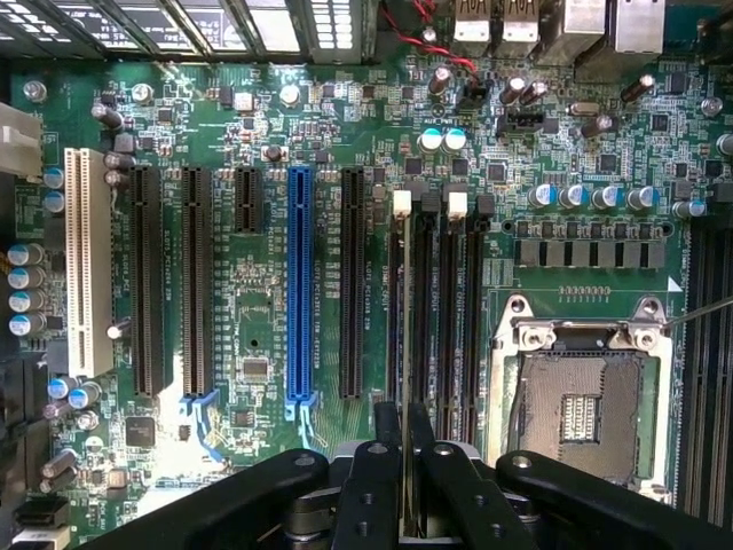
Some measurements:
- camera depth of the point at (x=377, y=175): 0.181 m
- estimated depth of the point at (x=324, y=330): 0.185 m
- distant one of the point at (x=304, y=21), the point at (x=575, y=91): the point at (x=575, y=91)
- camera range to the point at (x=510, y=342): 0.184 m
- distance from camera to the point at (x=131, y=293): 0.177 m
- the point at (x=131, y=293) / the point at (x=377, y=175) distance: 0.108 m
- sensor-to-point at (x=233, y=424) distance: 0.186 m
